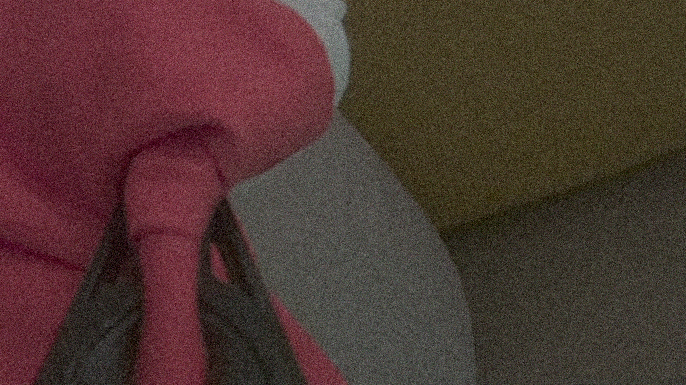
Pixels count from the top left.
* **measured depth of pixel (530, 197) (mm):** 567
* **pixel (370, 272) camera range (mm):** 375
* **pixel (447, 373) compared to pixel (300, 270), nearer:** pixel (300, 270)
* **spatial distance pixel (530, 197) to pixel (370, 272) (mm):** 238
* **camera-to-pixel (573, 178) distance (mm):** 545
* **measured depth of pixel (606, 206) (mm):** 535
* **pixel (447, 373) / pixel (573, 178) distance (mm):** 209
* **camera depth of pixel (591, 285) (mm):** 501
